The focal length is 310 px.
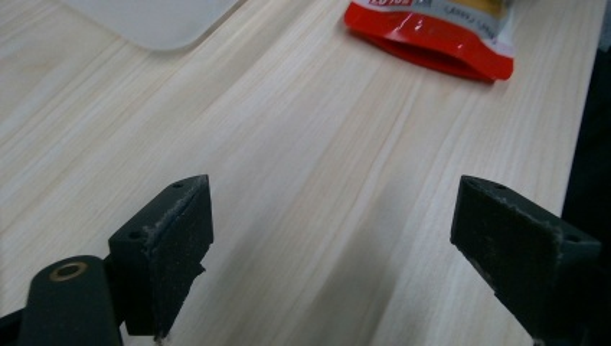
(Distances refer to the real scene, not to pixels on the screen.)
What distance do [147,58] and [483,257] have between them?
165mm

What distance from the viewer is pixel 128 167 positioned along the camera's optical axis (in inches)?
5.19

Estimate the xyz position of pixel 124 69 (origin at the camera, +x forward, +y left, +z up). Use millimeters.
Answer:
(151, 88, 50)

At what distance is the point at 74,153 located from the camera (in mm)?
132

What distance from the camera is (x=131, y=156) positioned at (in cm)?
13.4

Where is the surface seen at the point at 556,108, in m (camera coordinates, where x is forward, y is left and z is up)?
(0.166, -0.134, 0.034)

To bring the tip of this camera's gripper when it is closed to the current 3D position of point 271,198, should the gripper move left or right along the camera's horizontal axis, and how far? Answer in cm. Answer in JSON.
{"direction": "left", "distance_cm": 2.4}

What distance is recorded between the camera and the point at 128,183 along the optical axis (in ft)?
0.424

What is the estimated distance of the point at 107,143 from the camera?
0.443 feet

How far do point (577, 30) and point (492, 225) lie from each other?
194 mm

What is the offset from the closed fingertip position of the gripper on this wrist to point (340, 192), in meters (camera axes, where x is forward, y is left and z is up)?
(0.023, -0.006, -0.001)

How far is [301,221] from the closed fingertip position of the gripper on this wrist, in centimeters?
2.3

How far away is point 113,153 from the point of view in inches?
5.26

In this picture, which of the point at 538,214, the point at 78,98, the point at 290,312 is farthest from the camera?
the point at 78,98

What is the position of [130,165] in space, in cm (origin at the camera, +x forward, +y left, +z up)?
(13.2, 7.4, 0.3)

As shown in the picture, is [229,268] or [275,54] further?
[275,54]

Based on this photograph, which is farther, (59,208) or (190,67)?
(190,67)

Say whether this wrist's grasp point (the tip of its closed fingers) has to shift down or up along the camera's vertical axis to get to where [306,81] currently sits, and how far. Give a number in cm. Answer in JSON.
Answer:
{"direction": "up", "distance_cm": 5.4}

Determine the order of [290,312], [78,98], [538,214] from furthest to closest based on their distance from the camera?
[78,98] → [290,312] → [538,214]

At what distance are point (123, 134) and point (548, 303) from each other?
15.6 centimetres

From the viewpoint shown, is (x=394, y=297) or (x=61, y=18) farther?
(x=61, y=18)

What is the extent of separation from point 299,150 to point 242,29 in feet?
0.257

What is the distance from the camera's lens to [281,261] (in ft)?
0.402

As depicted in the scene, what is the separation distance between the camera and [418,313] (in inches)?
4.69

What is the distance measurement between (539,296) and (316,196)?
0.277 feet

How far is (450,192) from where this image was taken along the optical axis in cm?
14.1
